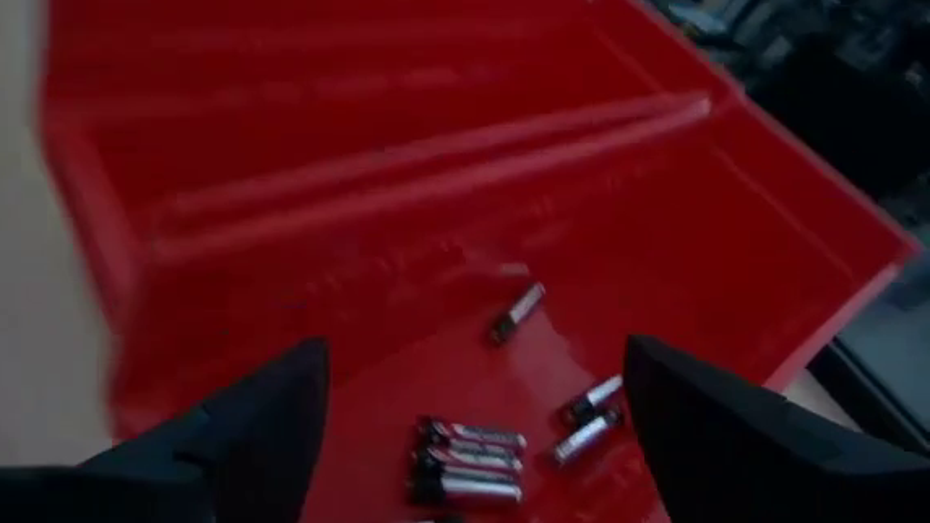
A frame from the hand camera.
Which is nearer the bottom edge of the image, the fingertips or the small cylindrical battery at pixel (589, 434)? the small cylindrical battery at pixel (589, 434)
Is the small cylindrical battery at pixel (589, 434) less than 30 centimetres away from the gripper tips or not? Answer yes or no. yes
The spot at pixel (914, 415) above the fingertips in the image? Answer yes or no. no
